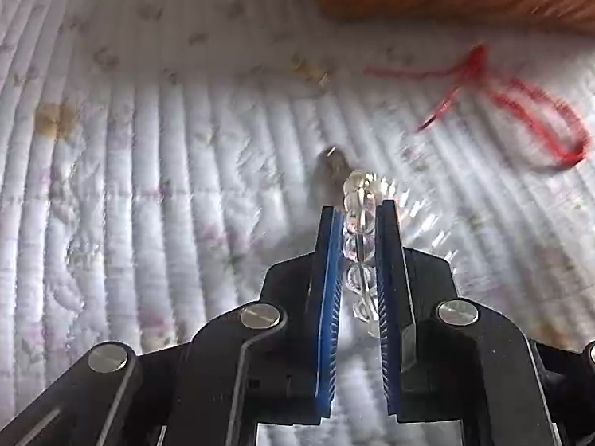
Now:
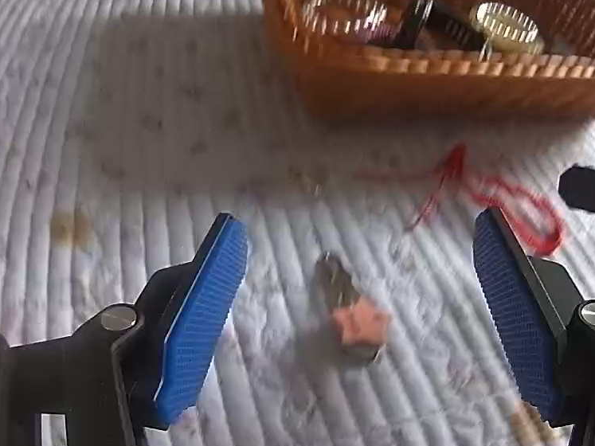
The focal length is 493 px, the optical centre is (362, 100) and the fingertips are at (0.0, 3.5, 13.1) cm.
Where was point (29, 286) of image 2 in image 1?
[6, 181]
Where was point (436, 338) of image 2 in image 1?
[449, 245]
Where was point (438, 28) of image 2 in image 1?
out of view
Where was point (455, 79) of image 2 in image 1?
out of view
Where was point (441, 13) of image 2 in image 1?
out of view
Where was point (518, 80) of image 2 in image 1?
out of view
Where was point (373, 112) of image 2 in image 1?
[388, 7]
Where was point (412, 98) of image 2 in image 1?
out of view
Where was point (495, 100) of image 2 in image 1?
[518, 4]
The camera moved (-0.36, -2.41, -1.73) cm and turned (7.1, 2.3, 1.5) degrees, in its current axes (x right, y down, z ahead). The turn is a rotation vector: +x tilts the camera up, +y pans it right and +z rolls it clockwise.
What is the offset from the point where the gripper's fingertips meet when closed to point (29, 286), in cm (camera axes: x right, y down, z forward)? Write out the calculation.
Match in image 1: (6, 181)
Lens distortion: too large to triangulate
Estimated depth ≈ 15.5 cm
Right of the camera ≈ -13.5 cm
Down from the camera ≈ 7.5 cm
From the fingertips = (right, down, depth) - fingertips = (-13.5, 7.5, 15.5) - (0.0, 3.5, 13.1) = (-13.5, 4.0, 2.4) cm
Between the fingers? no
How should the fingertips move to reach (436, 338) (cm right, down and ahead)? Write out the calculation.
Match in image 1: (449, 245)
Lens distortion: too large to triangulate
Estimated depth ≈ 18.3 cm
Right of the camera ≈ 3.1 cm
Down from the camera ≈ 9.7 cm
From the fingertips = (right, down, depth) - fingertips = (3.1, 9.7, 18.3) - (0.0, 3.5, 13.1) = (3.1, 6.2, 5.2) cm
Between the fingers? no
